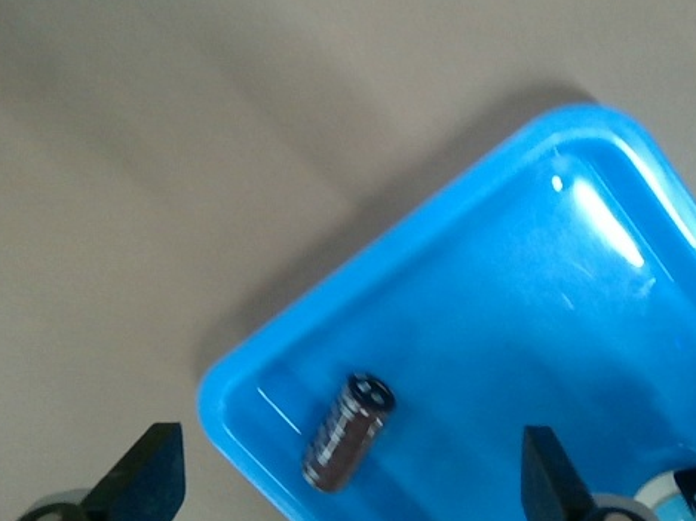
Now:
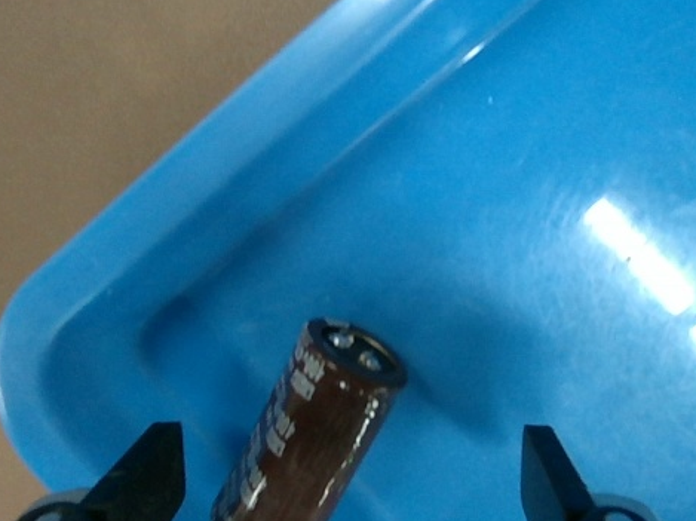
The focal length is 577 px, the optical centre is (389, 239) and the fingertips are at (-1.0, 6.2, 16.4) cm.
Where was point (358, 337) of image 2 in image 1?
[371, 382]
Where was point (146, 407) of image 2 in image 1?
[266, 416]
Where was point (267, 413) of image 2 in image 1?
[328, 421]
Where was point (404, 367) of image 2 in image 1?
[394, 396]
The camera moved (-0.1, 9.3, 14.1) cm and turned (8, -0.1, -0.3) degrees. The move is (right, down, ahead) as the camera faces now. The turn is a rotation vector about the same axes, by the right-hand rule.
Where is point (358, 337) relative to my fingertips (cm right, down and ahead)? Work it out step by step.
Same point in image 1: (371, 382)
Lens distortion: small
Corrected for the turn = (371, 382) rotated by (-8, 0.1, 0.3) degrees = (370, 471)
Parallax in y = 471 − 337 = 134 px
Pixels from centre = 471 − 239 = 232 px
Depth = (focal length × move down − pixels from centre × move ahead) ÷ parallax = (577 × 9.3 − 232 × 14.1) ÷ 134 = (5366.1 − 3271.2) ÷ 134 = 2094.9 ÷ 134 = 15.6 cm
Right of the camera = (x − centre x) × depth ÷ focal length = (358 − 389) × 15.6 ÷ 577 = -0.8 cm
Down from the camera = (y − centre y) × depth ÷ focal length = (337 − 239) × 15.6 ÷ 577 = 2.6 cm
Offset = (right, down, depth) − fingertips = (-0.8, 2.6, 15.6) − (-1.0, 6.2, 16.4) = (0.2, -3.6, -0.8) cm
Between the fingers? no
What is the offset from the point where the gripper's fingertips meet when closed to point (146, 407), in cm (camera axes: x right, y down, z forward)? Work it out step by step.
Same point in image 1: (266, 416)
Lens distortion: small
Corrected for the turn = (266, 416) rotated by (-8, 0.1, 0.3) degrees = (259, 508)
Parallax in x = 259 − 146 = 113 px
Pixels from centre = 259 − 389 = -130 px
Depth = (focal length × move right − pixels from centre × move ahead) ÷ parallax = (577 × (-0.1) − (-130) × 14.1) ÷ 113 = (-57.7 − (-1833)) ÷ 113 = 1775.3 ÷ 113 = 15.7 cm
Right of the camera = (x − centre x) × depth ÷ focal length = (146 − 389) × 15.7 ÷ 577 = -6.6 cm
Down from the camera = (y − centre y) × depth ÷ focal length = (407 − 239) × 15.7 ÷ 577 = 4.6 cm
Offset = (right, down, depth) − fingertips = (-6.6, 4.6, 15.7) − (-1.0, 6.2, 16.4) = (-5.6, -1.6, -0.7) cm
Between the fingers? no
